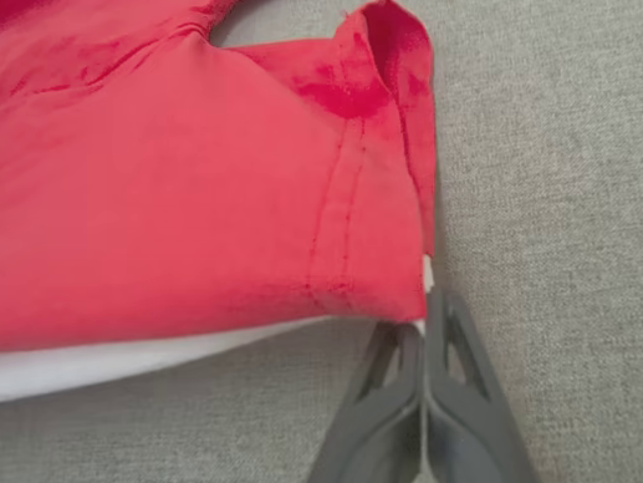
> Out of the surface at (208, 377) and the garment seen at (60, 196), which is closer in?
The surface at (208, 377).
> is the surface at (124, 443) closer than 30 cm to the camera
Yes.
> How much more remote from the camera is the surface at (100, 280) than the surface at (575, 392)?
5.2 cm.
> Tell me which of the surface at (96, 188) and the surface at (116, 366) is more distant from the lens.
The surface at (96, 188).
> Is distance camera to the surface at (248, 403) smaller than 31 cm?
Yes.
